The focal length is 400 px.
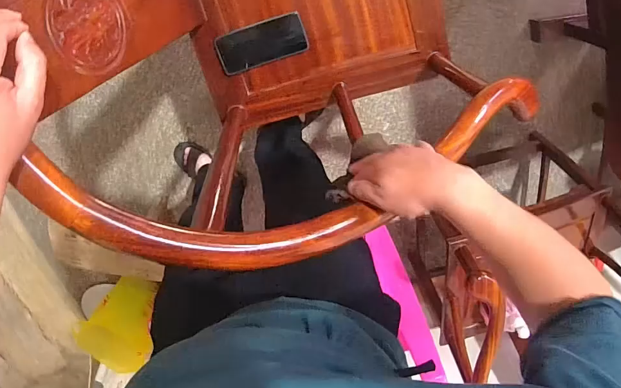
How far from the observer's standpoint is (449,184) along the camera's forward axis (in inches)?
15.03

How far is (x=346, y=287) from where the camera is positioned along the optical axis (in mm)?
561

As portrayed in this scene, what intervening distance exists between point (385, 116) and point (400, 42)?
59.3 centimetres

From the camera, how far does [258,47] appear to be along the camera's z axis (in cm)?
68.7

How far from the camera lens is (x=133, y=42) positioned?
423 millimetres

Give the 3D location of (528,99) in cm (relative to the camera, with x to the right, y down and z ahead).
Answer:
(35.3, -14.2, 55.6)

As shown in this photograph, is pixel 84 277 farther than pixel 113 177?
Yes

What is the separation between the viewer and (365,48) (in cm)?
70.7

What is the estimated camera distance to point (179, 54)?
3.691ft

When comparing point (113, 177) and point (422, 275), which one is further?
point (422, 275)

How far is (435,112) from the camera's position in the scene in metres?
1.323

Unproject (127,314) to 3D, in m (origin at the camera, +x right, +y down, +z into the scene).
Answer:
(-0.612, 0.425, 1.213)

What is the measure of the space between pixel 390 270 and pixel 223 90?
2.125 feet

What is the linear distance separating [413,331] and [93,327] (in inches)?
42.88

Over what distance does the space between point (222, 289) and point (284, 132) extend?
2.283 feet

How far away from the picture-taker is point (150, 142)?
1.250 metres

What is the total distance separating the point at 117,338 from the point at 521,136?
169.9 cm

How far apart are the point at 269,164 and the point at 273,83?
1.035 feet

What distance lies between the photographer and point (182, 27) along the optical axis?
52.7 cm

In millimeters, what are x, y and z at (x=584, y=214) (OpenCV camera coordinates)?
(928, 88, 1108)
